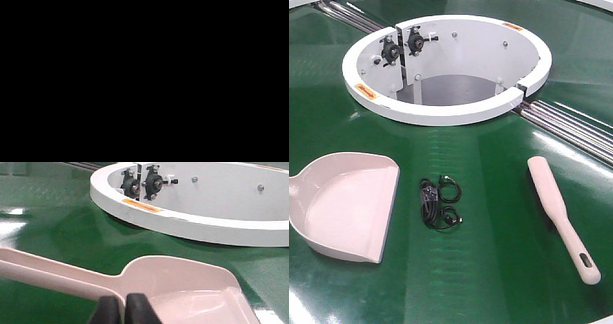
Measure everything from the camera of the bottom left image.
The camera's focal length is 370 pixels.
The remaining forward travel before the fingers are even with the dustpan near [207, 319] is 25 cm.
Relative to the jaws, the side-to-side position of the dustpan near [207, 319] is 10 cm right.
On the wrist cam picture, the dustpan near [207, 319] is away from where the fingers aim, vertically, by 18 cm down.
